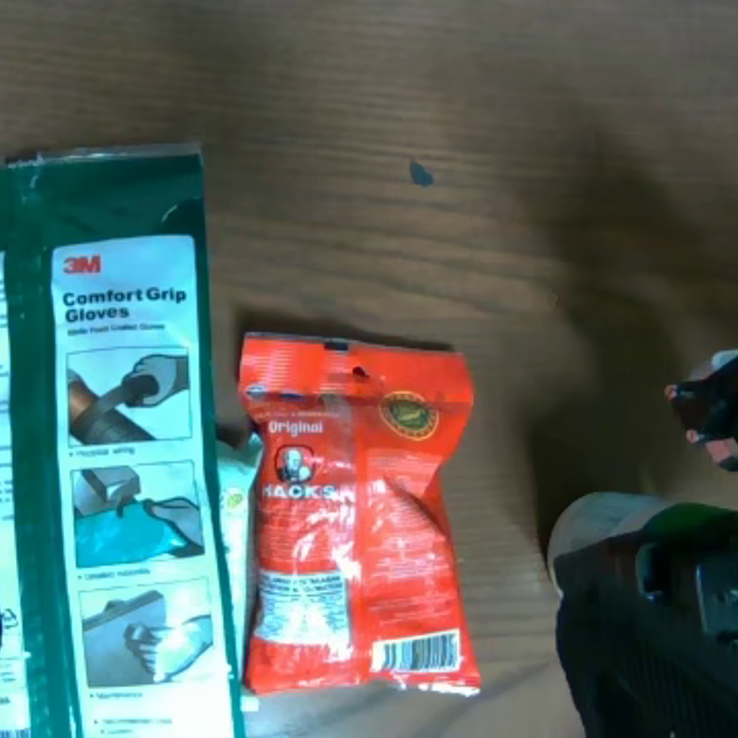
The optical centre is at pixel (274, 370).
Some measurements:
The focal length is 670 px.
How far is the green packet from the fingertips along the camera's axes (x right, y down, z forward)? Express x, y, z in cm as the signed offset from the fingertips to it. Answer: [-9.5, -8.7, 18.7]
